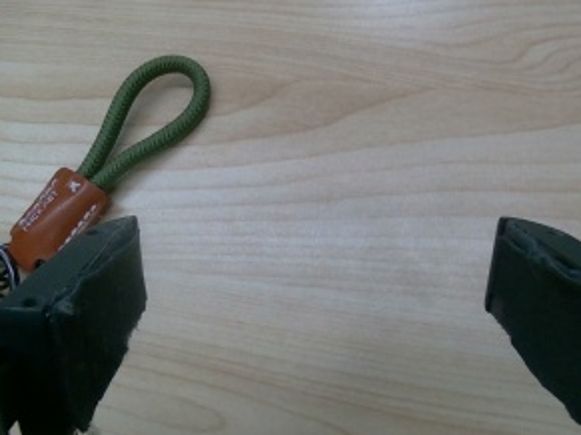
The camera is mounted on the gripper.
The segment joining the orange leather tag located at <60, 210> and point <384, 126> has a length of 0.127 m.
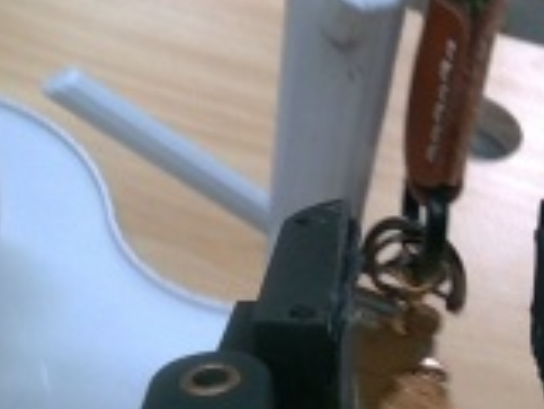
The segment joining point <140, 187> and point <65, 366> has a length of 0.086 m.
